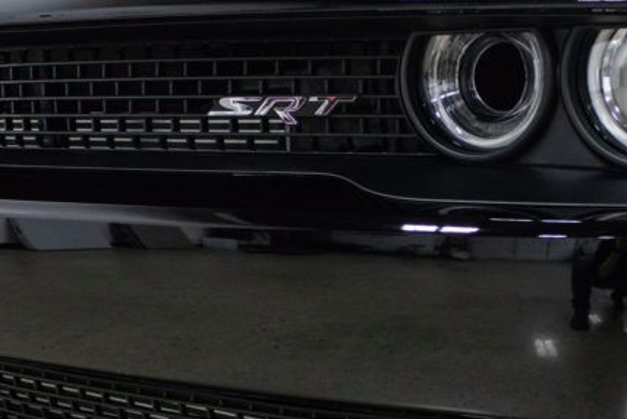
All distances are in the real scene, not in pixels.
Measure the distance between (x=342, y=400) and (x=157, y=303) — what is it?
0.64ft

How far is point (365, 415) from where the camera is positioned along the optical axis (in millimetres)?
952

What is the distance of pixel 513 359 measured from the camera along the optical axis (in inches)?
32.5

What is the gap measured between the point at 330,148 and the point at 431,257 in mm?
174

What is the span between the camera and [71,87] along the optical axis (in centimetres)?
111

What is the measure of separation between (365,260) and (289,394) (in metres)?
0.16

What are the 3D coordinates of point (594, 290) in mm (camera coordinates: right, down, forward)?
(212, 62, 780)

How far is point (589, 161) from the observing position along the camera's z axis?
85cm

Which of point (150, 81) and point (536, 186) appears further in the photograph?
point (150, 81)

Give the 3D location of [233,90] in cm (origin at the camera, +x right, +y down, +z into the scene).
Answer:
(-7, -11, 101)

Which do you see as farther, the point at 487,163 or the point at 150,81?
the point at 150,81

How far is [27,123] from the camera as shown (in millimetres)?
1159

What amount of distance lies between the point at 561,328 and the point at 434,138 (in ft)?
0.69

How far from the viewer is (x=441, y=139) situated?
0.91m

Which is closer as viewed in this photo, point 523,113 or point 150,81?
point 523,113

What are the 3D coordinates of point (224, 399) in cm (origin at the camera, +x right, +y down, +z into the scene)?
(-9, 19, 104)

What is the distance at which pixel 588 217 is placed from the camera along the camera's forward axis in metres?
0.79

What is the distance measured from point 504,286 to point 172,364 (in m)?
0.35

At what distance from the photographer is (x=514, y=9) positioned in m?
0.84

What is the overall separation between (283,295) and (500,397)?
21 cm

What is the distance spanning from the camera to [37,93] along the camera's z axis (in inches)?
44.9
